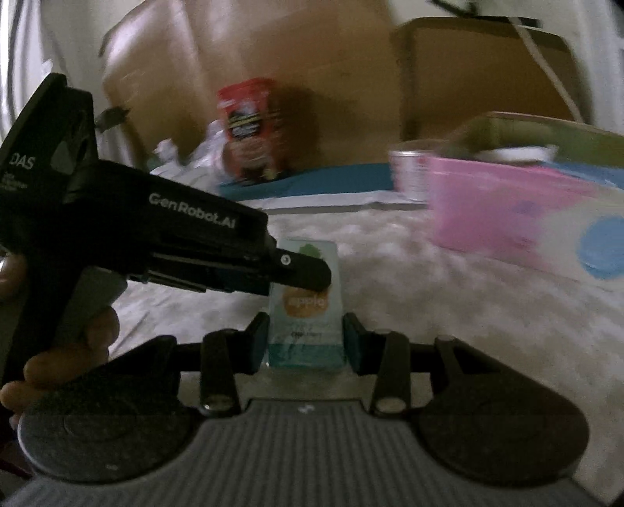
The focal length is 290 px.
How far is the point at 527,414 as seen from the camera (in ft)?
0.15

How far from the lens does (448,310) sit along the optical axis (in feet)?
0.39

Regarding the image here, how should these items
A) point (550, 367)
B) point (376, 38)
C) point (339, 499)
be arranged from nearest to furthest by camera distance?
point (339, 499) → point (550, 367) → point (376, 38)

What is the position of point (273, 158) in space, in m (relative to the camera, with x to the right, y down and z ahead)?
(-0.073, -0.179, 0.486)

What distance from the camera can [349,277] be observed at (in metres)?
0.16

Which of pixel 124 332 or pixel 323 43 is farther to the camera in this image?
pixel 323 43

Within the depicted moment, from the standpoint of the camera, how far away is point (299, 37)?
387 millimetres

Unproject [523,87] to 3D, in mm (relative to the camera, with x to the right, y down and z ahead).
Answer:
(342, -281, 317)

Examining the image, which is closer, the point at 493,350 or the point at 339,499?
the point at 339,499

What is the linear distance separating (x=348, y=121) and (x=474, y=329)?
445mm

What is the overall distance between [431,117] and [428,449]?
1.629ft

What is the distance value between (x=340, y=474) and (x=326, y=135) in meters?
0.51

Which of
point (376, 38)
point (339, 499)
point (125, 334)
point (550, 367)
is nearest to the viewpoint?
point (339, 499)

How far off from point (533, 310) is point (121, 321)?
259mm

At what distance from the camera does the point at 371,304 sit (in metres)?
0.14

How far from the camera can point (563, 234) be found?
0.13m

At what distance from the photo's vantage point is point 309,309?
0.402 feet

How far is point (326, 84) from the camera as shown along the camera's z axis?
0.43 meters

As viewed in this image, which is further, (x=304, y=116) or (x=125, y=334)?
(x=304, y=116)

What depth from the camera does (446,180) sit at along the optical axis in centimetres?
16.9

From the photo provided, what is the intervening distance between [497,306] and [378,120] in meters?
0.43

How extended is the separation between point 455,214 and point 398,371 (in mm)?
137

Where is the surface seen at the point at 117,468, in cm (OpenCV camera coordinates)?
(-3.7, 3.9, 3.3)
